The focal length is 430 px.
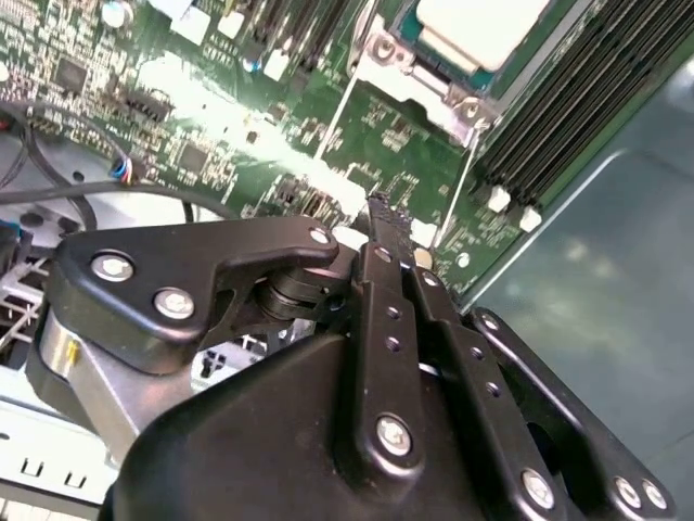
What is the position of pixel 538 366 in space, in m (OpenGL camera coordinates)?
(0.049, -0.028, -0.109)

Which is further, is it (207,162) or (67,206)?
(67,206)

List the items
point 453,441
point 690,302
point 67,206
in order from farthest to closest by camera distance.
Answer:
point 67,206 > point 690,302 > point 453,441

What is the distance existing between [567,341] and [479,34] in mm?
130

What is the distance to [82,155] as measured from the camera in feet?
0.69

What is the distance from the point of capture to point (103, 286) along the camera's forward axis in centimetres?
6.5

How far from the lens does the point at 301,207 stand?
0.21 m

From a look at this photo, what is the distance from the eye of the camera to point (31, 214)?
232 millimetres

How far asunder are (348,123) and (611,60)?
115 millimetres

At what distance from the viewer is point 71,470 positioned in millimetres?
193

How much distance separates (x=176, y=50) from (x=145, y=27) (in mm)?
14

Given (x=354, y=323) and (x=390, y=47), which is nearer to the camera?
(x=354, y=323)

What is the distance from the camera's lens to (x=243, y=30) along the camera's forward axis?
0.527 feet

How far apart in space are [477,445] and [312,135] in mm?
157

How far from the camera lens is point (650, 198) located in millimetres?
172

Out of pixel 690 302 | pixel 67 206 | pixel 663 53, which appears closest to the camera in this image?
pixel 690 302

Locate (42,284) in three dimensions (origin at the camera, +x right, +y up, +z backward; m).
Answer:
(-0.144, -0.013, -0.203)

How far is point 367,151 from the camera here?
0.663ft

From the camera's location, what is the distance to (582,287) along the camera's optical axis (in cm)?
18.3

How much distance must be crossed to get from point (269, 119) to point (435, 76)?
0.07 metres

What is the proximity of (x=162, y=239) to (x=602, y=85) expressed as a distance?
194 mm

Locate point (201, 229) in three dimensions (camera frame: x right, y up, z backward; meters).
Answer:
(-0.031, 0.006, -0.092)

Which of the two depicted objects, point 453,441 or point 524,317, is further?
point 524,317
